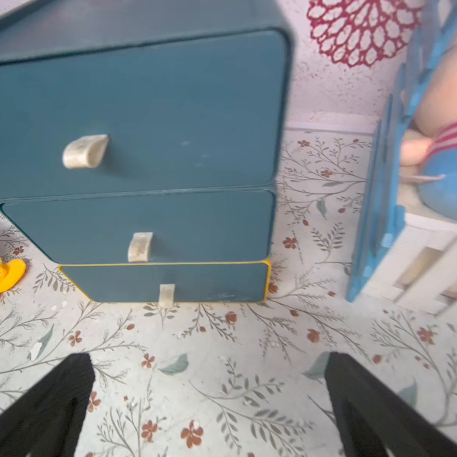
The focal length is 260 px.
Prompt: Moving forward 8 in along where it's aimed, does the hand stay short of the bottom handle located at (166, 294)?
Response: no

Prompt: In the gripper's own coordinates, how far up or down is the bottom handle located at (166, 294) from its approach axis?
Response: The gripper should go 2.8 in down.

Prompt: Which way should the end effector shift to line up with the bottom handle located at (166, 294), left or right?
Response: The answer is left.

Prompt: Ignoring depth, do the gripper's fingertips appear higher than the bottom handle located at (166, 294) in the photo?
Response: No.

